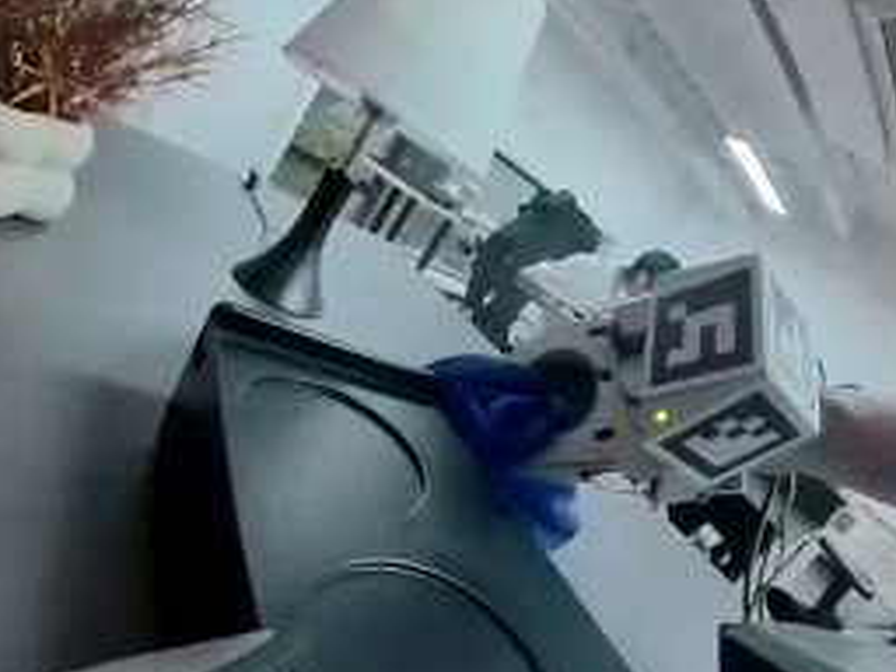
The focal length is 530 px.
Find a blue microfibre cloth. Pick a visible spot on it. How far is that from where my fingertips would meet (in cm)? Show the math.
Where the fingertips would meet: pixel (534, 605), depth ≈ 11.0 cm
Blue microfibre cloth: pixel (502, 411), depth ≈ 30.4 cm
Ahead = object depth − fingertip depth = 30.4 − 11.0 = 19.4 cm
Right of the fingertips ≈ -0.6 cm
Down from the fingertips ≈ -2.5 cm
Total distance = √(ahead² + right² + down²) = √(19.4² + (-0.6)² + (-2.5)²) = 19.6 cm
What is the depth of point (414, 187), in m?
3.55
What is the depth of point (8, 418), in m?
0.19
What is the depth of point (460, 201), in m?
3.57
